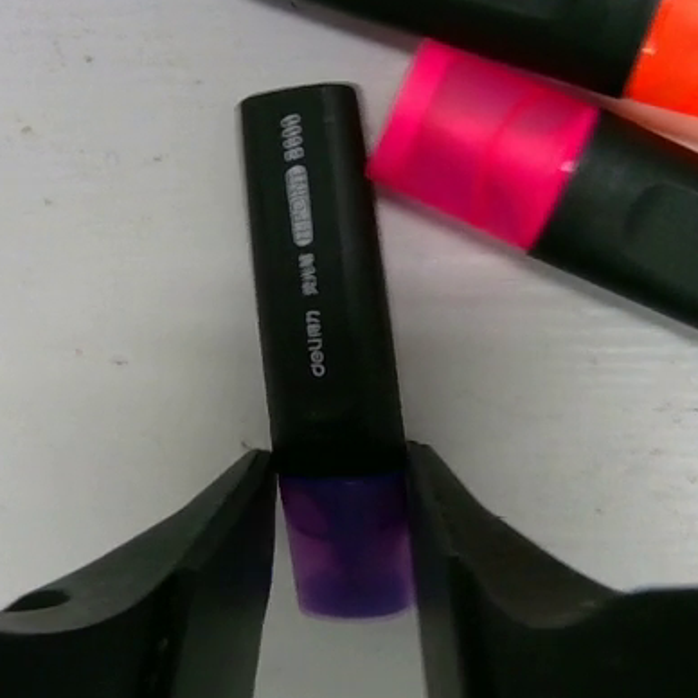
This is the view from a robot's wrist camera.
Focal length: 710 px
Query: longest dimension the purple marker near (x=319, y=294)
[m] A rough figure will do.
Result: ~0.10 meters
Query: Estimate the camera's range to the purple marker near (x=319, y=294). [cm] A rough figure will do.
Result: ~13 centimeters
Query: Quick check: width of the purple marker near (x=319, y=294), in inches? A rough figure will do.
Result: ~1 inch
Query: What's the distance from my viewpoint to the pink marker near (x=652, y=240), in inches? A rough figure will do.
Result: ~5 inches
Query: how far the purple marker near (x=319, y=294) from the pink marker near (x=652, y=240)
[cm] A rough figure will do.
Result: ~6 centimeters
